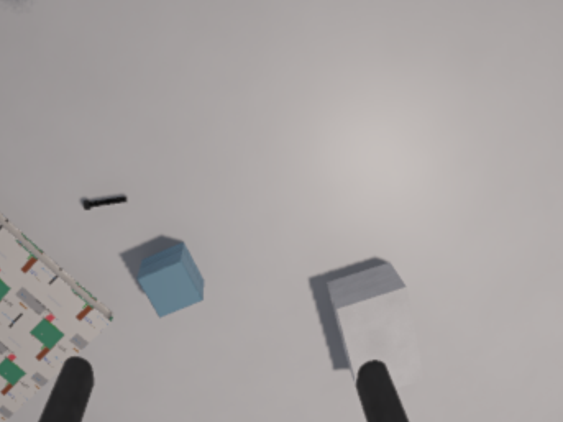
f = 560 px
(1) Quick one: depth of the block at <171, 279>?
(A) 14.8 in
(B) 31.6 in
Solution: A
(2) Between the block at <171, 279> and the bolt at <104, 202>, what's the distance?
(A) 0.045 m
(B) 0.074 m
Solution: B
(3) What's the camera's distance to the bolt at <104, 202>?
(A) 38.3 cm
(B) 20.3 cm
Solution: A
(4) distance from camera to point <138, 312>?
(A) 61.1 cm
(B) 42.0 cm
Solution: B
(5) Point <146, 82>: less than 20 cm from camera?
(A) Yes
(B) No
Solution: B
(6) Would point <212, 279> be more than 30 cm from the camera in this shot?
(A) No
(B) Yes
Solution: B
